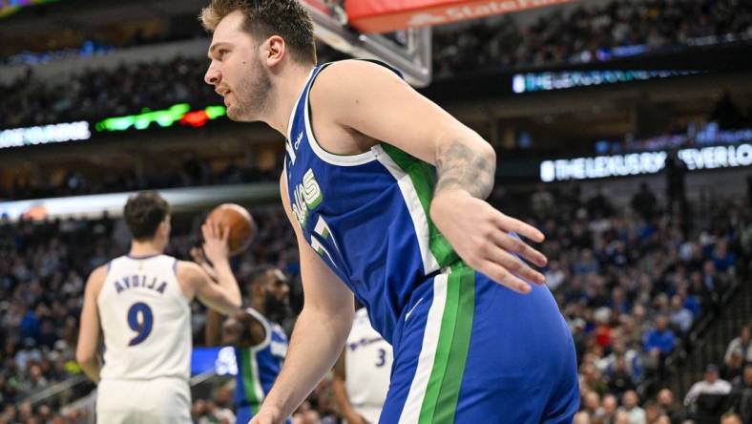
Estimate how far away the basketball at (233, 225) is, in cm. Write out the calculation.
Edge pixels: (219, 205), (245, 250)
Real size ≈ 30.9 cm
Size in the image = √((245 - 219)² + (250 - 205)²) = 52 px
Focal length ≈ 970 px
Distance from the camera = focal length · real size / size in the image = 970 · 30.9 / 52 = 576.4 cm
